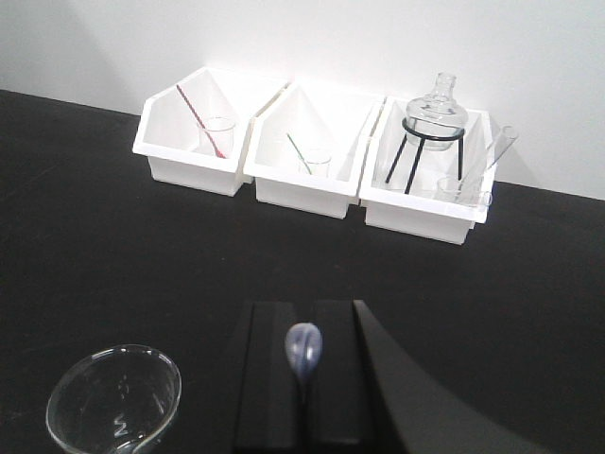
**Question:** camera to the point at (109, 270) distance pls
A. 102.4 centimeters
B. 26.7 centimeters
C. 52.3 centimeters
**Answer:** C. 52.3 centimeters

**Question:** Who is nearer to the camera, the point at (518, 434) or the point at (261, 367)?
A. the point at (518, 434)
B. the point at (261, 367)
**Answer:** B. the point at (261, 367)

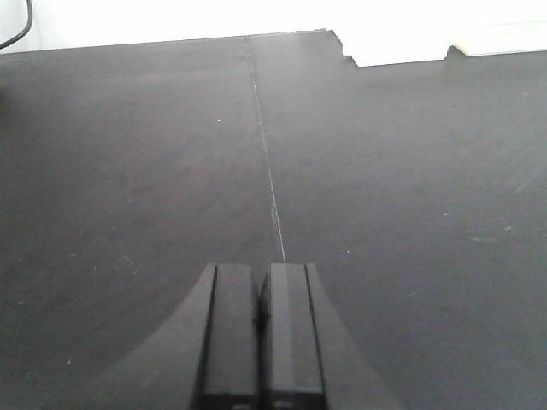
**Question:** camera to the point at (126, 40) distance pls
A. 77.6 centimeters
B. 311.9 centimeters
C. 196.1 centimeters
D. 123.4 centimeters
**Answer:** A. 77.6 centimeters

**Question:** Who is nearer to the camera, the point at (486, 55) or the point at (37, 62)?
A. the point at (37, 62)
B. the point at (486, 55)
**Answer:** B. the point at (486, 55)

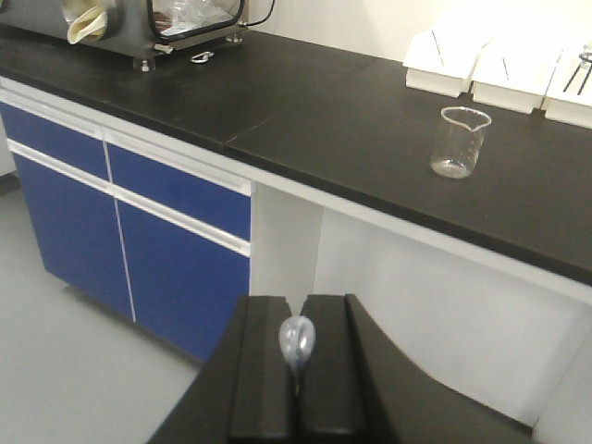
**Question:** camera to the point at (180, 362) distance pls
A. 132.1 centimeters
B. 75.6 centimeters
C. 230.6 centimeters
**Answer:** A. 132.1 centimeters

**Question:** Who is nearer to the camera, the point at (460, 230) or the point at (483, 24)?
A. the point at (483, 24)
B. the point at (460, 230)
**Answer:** B. the point at (460, 230)

